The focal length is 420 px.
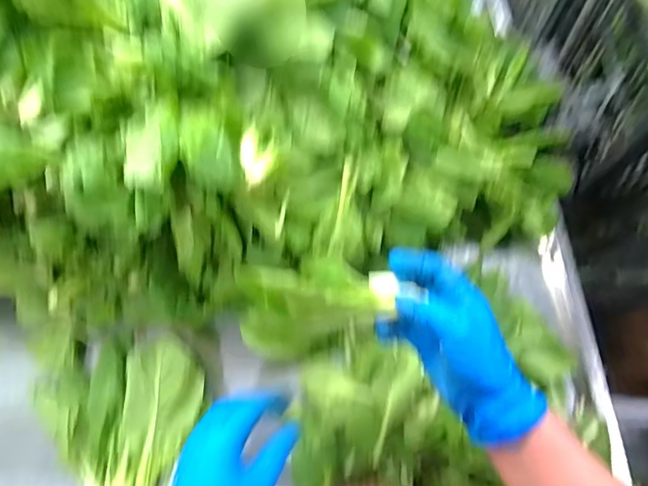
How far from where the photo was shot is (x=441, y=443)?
50.1 centimetres

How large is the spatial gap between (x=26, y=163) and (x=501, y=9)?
0.85 m

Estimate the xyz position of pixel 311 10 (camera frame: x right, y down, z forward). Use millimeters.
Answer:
(-14, -260, 474)

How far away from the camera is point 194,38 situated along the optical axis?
1.440 ft

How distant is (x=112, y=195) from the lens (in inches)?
16.60

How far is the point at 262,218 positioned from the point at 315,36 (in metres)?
0.22

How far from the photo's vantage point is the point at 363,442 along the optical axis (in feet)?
1.67

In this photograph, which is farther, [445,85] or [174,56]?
[445,85]

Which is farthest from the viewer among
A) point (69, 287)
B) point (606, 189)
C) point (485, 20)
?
point (485, 20)

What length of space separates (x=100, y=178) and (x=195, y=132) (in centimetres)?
10.4

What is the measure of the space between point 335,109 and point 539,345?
398 millimetres

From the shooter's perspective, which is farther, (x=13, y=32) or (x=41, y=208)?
(x=41, y=208)

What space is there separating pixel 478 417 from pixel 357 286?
0.14 meters

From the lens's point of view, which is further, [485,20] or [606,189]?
[485,20]

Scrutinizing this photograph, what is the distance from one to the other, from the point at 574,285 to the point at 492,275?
4.62 inches

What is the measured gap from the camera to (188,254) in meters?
0.48

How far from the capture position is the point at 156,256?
542mm

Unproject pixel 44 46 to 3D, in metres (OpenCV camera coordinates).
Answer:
(-0.277, -0.195, 0.421)

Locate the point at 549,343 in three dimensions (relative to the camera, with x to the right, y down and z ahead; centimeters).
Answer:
(29.7, 13.2, 55.9)

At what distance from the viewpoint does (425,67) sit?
0.59 m

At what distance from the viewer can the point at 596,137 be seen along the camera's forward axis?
0.68 metres

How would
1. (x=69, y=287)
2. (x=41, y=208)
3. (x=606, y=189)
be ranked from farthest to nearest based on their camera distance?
(x=606, y=189)
(x=69, y=287)
(x=41, y=208)

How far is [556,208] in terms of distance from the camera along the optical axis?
645mm
